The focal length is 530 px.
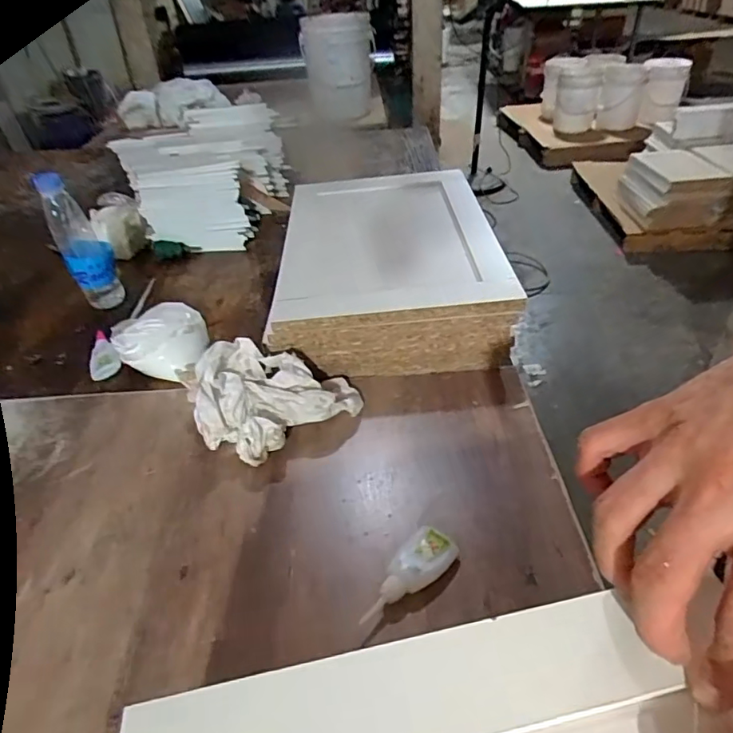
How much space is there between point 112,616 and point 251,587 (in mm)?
110

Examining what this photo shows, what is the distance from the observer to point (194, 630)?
40.7 centimetres

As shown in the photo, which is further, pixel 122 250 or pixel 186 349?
pixel 122 250

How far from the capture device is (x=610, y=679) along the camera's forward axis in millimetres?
229

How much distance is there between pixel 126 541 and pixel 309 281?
1.834 feet

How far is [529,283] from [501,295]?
1.725 meters

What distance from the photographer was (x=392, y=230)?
91.4 centimetres

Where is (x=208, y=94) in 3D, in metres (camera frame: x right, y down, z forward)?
(-0.569, -0.981, 1.916)

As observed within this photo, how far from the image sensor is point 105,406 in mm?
619

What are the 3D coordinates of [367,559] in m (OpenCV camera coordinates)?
(0.001, 0.166, 0.457)

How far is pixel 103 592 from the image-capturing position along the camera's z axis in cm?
44.1

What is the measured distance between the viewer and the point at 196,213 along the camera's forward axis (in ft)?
2.867

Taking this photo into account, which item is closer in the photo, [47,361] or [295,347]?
[295,347]

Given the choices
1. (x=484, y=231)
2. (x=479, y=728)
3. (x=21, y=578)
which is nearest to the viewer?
(x=479, y=728)

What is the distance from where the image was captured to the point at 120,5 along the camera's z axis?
1.678 metres

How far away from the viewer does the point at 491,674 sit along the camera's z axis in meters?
0.236

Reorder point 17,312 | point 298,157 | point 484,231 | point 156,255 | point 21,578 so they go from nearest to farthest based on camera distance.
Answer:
1. point 21,578
2. point 17,312
3. point 156,255
4. point 484,231
5. point 298,157

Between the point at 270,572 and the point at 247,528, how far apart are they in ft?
0.175

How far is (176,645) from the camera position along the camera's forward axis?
0.400 metres

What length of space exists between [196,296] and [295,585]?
0.513 m

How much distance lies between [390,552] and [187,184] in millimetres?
677

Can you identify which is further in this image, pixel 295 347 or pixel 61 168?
pixel 61 168

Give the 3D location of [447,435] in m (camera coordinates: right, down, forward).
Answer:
(0.085, 0.073, 0.559)
